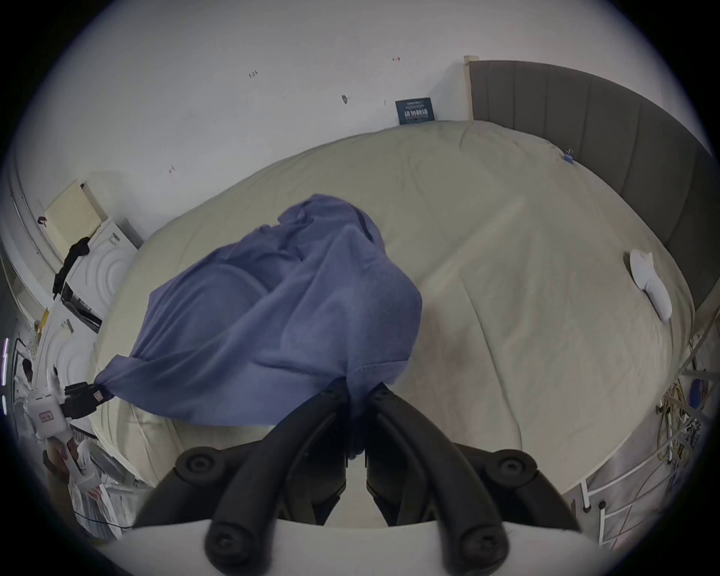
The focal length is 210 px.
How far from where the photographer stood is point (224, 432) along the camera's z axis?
0.587 ft

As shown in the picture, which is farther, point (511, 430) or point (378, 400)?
point (511, 430)

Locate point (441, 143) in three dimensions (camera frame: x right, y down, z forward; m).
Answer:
(0.231, -0.415, 0.488)

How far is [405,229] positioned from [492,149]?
16.07 inches

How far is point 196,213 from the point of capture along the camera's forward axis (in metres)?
0.743

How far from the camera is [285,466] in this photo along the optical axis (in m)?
0.045

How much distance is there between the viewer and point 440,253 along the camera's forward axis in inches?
10.26

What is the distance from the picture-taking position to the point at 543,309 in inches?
7.10

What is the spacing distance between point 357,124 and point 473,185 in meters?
0.763

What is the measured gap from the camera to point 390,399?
83mm

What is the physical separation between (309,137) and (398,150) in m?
0.550

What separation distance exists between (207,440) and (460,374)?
30.3cm

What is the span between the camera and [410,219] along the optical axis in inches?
12.27

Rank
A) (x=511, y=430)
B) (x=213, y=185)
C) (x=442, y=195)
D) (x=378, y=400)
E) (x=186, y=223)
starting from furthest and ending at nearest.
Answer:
(x=213, y=185) > (x=186, y=223) > (x=442, y=195) > (x=511, y=430) > (x=378, y=400)

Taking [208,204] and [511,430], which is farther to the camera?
[208,204]

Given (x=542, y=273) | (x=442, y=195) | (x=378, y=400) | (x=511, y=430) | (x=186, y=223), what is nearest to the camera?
(x=378, y=400)

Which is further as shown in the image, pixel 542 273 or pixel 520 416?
pixel 542 273

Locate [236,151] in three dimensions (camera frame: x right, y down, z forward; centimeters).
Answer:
(-60.1, -66.7, 78.5)

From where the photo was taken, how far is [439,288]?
23.2 cm

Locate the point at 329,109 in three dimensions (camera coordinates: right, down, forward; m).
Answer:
(-0.135, -0.799, 0.725)

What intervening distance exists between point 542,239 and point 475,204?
123 millimetres

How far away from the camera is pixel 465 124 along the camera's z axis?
2.025 feet

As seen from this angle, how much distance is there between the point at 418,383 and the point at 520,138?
0.726 metres
